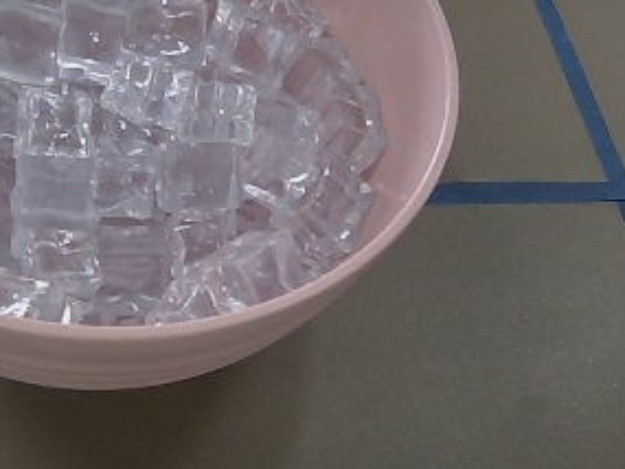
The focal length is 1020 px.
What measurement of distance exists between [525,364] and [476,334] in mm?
20

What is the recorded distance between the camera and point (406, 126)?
0.312 m

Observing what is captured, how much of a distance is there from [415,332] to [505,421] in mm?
43

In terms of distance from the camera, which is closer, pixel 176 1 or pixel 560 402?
pixel 176 1

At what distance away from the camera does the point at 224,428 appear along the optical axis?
1.054ft

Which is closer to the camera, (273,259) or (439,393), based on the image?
(273,259)

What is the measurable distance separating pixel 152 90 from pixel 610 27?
255mm

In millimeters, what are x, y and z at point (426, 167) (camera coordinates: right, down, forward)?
(31, -18, 277)

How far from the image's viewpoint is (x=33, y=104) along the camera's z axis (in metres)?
0.294

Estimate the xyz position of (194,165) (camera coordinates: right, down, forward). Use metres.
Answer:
(-0.035, -0.020, 0.299)

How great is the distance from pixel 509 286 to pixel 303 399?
0.313ft

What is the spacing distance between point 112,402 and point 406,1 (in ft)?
0.509

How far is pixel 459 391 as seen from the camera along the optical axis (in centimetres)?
34.9

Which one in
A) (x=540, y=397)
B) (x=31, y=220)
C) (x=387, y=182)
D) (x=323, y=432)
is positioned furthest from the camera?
(x=540, y=397)

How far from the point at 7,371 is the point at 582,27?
1.060 ft

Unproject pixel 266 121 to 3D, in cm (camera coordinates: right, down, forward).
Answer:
(-1.4, -3.5, 31.5)

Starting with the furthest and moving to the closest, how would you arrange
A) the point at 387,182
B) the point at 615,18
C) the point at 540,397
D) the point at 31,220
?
the point at 615,18 → the point at 540,397 → the point at 387,182 → the point at 31,220

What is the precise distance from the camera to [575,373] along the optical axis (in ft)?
1.192

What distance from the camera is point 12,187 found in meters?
0.285

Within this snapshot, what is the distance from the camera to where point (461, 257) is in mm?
382

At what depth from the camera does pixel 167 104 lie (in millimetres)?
308

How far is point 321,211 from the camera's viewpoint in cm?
30.5

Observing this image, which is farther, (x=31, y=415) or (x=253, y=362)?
(x=253, y=362)
